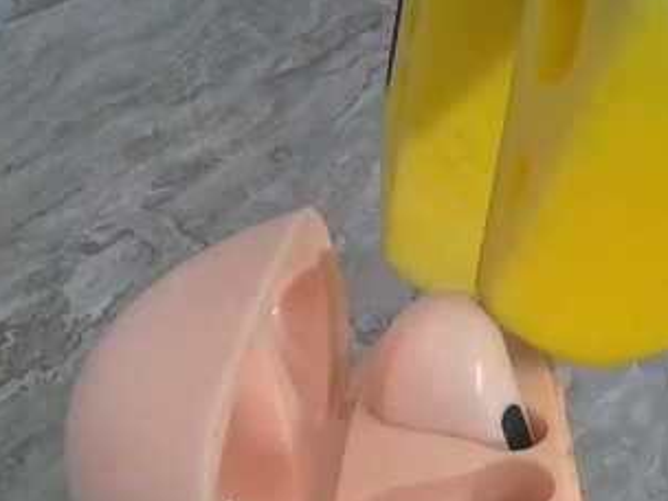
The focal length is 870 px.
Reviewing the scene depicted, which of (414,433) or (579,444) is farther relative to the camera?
(579,444)

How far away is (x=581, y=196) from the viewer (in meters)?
0.067

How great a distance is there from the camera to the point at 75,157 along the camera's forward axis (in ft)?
1.638

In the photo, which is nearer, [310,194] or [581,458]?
[581,458]

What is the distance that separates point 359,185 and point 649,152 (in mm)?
391

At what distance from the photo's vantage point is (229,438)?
0.201ft

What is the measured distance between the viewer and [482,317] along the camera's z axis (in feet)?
0.257

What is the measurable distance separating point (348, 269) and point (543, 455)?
0.332 meters

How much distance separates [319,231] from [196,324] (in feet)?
0.079

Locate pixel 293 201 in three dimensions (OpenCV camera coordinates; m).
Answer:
(-0.020, -0.025, 0.447)

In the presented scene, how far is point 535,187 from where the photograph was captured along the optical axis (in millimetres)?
70

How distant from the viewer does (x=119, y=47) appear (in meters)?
0.597

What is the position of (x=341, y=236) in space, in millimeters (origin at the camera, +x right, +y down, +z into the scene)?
(5, -7, 422)

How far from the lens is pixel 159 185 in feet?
1.539

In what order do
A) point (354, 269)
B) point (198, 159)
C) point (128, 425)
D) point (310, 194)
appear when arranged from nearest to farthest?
point (128, 425)
point (354, 269)
point (310, 194)
point (198, 159)

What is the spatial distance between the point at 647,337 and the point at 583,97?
2.5 centimetres

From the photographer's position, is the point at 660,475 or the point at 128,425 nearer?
the point at 128,425

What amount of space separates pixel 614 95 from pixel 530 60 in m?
0.016

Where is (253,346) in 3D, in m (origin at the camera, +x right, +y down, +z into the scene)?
(-0.006, 0.007, 0.065)

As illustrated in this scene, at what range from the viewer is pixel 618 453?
308 mm

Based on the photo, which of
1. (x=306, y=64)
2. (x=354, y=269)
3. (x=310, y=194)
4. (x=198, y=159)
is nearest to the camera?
(x=354, y=269)

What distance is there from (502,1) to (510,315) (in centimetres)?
6.3

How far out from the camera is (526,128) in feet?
0.242
